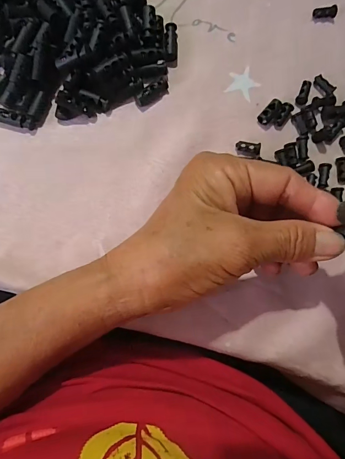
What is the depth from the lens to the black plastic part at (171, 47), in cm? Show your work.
Edges: (171, 22), (171, 67)
Real size across the view ≈ 3.2 cm
Size in the image = 67 - 22 = 45 px
Focal length ≈ 340 px
Distance = focal length · real size / size in the image = 340 · 3.2 / 45 = 24.2 cm
